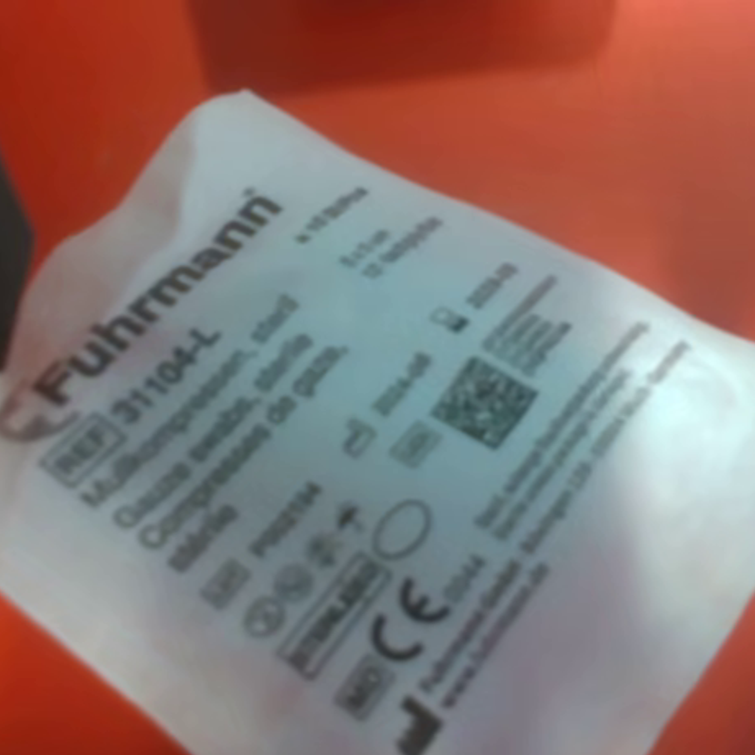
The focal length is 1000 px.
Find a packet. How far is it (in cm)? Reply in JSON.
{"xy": [384, 490], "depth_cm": 9.8}
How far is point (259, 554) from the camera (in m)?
0.095
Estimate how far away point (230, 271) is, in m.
0.114
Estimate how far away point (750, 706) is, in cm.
11.2
